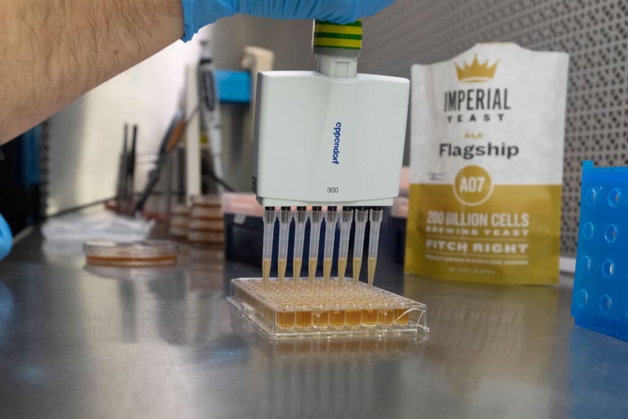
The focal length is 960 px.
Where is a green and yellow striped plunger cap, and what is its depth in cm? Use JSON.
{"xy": [337, 38], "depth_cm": 55.5}
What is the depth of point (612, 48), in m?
0.821
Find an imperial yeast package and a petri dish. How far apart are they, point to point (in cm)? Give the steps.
Imperial yeast package: pixel (487, 165), depth ≈ 78.6 cm
Petri dish: pixel (130, 254), depth ≈ 86.4 cm
Gap across the image ≈ 31.5 cm
Depth gap = 86.4 - 78.6 = 7.8 cm
Distance = √(gap across the image² + depth gap²) = √(31.5² + 7.8²) = 32.5 cm
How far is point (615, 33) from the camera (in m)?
0.817
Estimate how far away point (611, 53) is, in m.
0.824
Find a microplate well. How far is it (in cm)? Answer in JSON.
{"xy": [325, 308], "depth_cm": 55.8}
